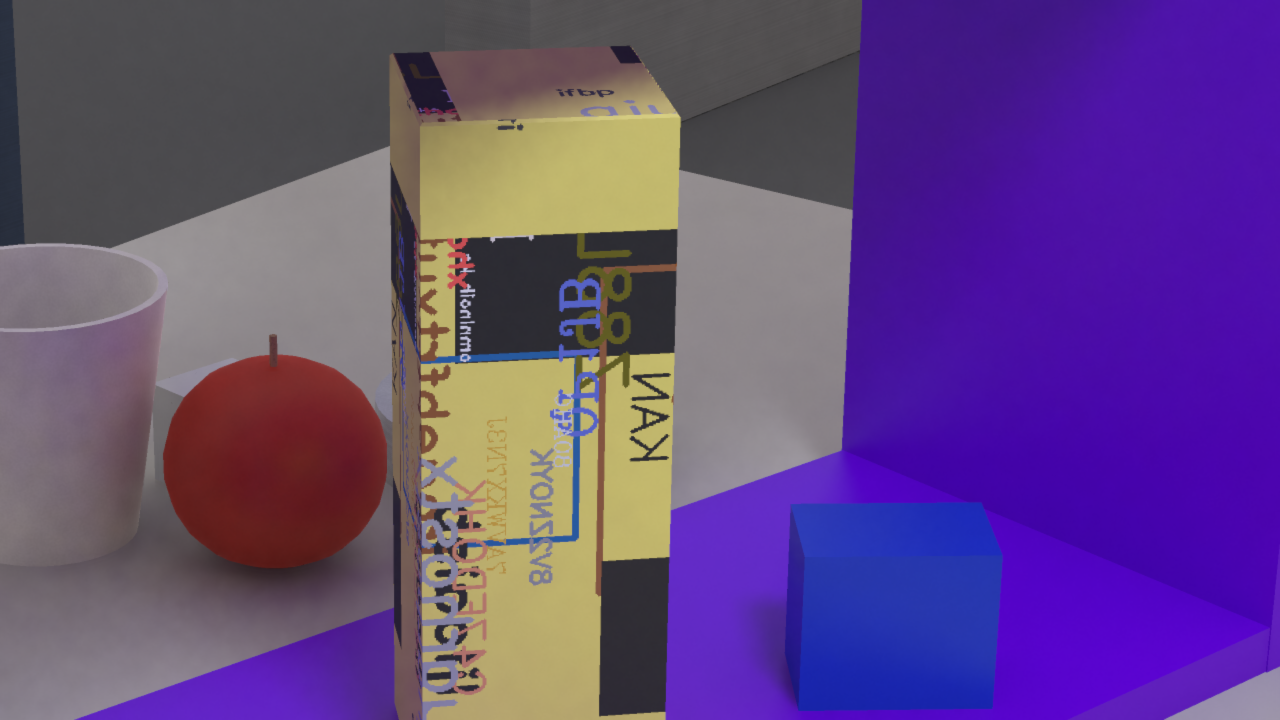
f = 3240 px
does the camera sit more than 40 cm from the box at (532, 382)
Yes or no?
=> Yes.
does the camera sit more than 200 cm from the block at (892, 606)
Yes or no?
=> No.
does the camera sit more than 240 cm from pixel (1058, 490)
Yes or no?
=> No.
